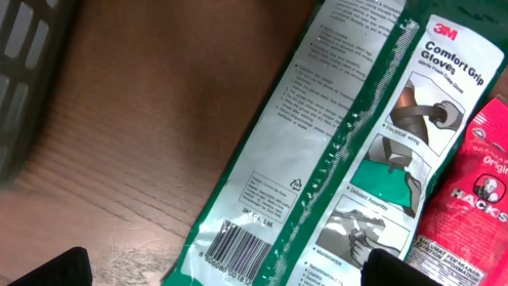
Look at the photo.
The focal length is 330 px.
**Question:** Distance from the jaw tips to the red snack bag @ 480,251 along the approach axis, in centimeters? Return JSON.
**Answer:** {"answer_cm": 9.0}

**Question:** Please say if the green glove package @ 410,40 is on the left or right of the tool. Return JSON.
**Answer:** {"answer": "right"}

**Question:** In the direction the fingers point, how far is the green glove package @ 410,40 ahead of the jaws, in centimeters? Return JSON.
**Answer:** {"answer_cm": 16.6}

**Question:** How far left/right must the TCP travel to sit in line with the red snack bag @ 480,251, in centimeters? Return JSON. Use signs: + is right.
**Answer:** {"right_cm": 16.4}

